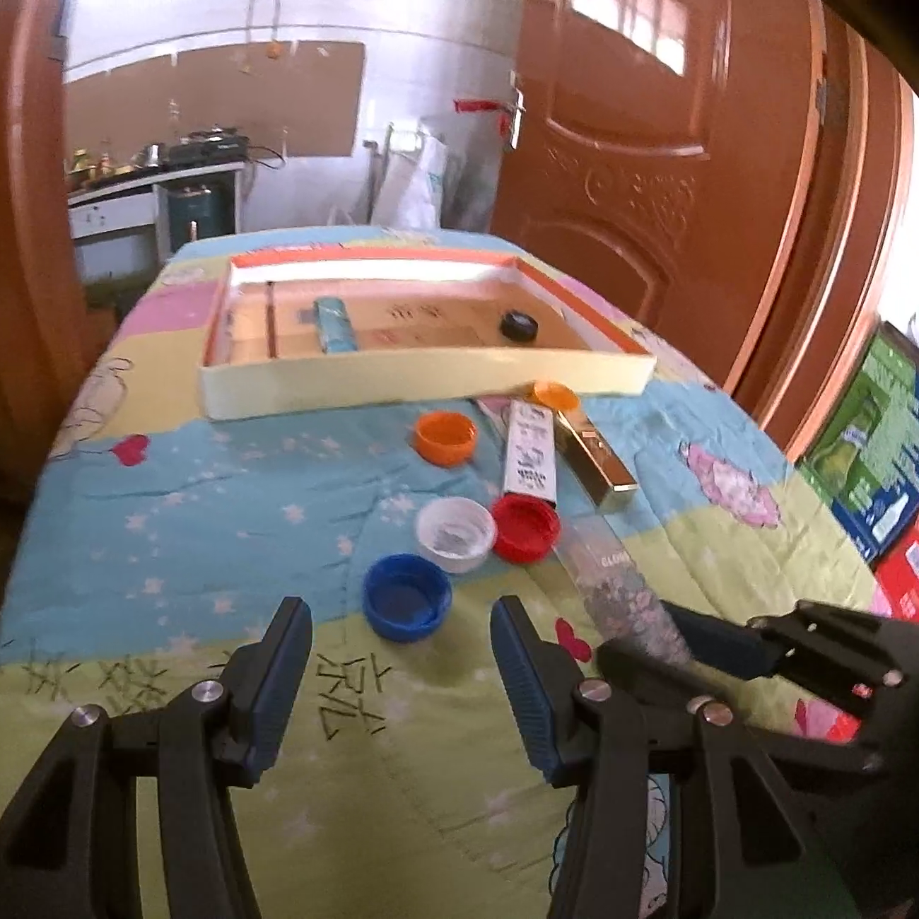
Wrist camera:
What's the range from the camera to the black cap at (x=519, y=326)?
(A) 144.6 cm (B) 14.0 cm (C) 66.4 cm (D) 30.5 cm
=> (D)
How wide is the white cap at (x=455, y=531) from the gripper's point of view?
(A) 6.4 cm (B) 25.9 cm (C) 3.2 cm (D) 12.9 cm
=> (C)
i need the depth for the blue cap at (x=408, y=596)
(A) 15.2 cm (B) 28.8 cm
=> (A)
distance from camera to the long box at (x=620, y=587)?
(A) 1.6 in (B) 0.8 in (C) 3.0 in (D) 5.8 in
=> (D)
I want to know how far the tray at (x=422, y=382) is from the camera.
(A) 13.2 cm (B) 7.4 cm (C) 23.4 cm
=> (C)
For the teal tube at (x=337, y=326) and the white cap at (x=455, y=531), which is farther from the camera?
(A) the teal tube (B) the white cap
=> (A)
